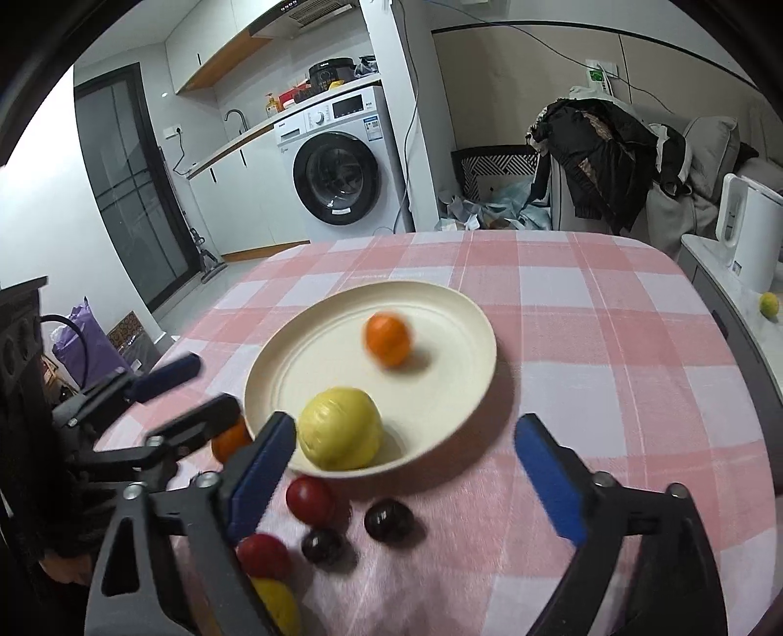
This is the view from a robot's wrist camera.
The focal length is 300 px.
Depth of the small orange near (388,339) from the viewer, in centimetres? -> The depth is 21.9 centimetres.
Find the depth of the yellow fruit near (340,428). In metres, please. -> 0.153 metres from the camera.
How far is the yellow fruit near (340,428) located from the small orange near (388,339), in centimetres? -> roughly 8.5 centimetres
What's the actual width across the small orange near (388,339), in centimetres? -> It's about 3.8 centimetres across.
